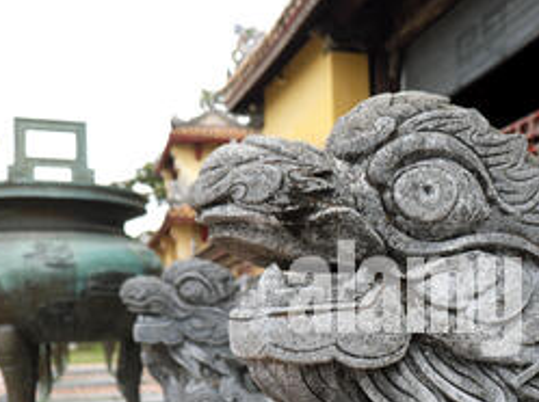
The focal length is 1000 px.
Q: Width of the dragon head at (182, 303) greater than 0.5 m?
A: no
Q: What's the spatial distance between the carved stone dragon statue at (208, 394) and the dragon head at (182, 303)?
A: It comes to 0.3 m.
